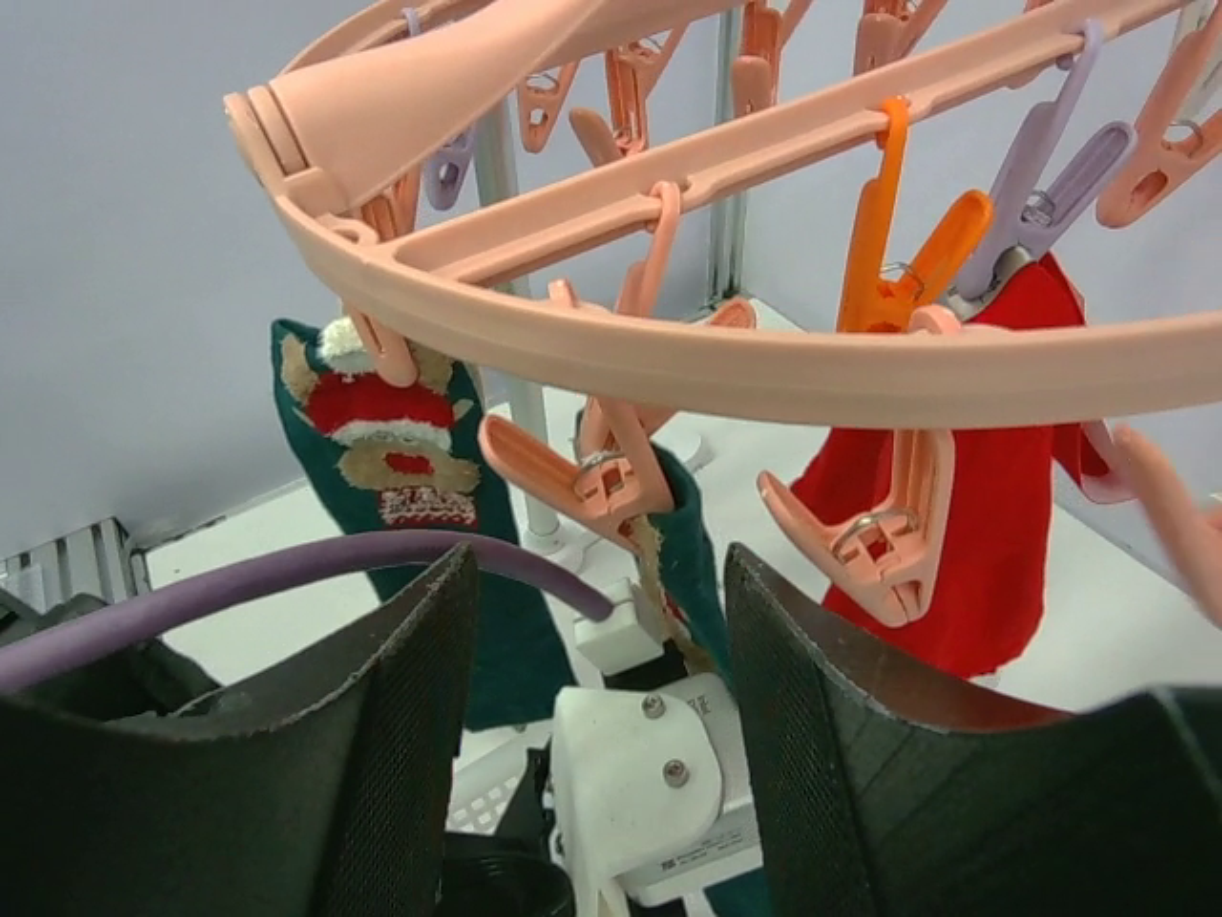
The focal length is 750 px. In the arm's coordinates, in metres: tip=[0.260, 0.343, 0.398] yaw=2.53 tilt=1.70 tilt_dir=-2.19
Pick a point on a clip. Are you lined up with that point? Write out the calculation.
Clip: at (1165, 163)
Where the gripper would land if lowered vertically: (609, 699)
Offset right in the image ≈ 0.179 m
Offset up in the image ≈ 0.138 m
Image right, in the arm's axes = (cos(yaw), sin(yaw)) = (cos(2.53), sin(2.53)) = (-0.819, 0.574)
Image up, in the arm's axes = (-sin(yaw), cos(yaw)) = (-0.574, -0.819)
Move = offset right * image right + offset up * image up = 0.179 * (-0.819, 0.574) + 0.138 * (-0.574, -0.819) = (-0.226, -0.010) m
Goal = tip + move = (0.260, 0.343) + (-0.226, -0.010) = (0.034, 0.333) m
Distance to move = sqrt((-0.226)^2 + (-0.010)^2) = 0.226 m
Lined up (within 0.02 m)? 0.226 >= 0.02, so no
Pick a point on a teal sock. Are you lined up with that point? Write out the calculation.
Teal sock: at (388, 457)
Where the gripper would land if lowered vertically: (609, 699)
Offset right in the image ≈ -0.080 m
Offset up in the image ≈ 0.105 m
Image right, in the arm's axes = (cos(yaw), sin(yaw)) = (cos(2.53), sin(2.53)) = (-0.819, 0.574)
Image up, in the arm's axes = (-sin(yaw), cos(yaw)) = (-0.574, -0.819)
Move = offset right * image right + offset up * image up = -0.080 * (-0.819, 0.574) + 0.105 * (-0.574, -0.819) = (0.005, -0.132) m
Goal = tip + move = (0.260, 0.343) + (0.005, -0.132) = (0.265, 0.211) m
Distance to move = sqrt(0.005^2 + (-0.132)^2) = 0.132 m
Lined up (within 0.02 m)? 0.132 >= 0.02, so no
